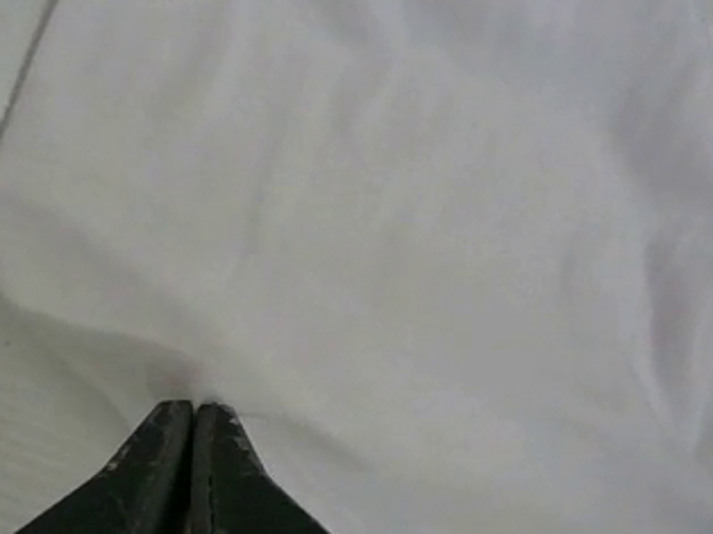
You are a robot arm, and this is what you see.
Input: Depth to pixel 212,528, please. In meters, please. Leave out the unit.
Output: 0.088
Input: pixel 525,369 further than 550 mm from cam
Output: nope
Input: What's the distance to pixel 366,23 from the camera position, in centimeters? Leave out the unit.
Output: 28.2
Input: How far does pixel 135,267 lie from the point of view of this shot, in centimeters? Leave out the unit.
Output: 22.7
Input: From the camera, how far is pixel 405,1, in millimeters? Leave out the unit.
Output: 293
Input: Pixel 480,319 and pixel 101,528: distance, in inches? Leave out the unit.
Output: 9.3
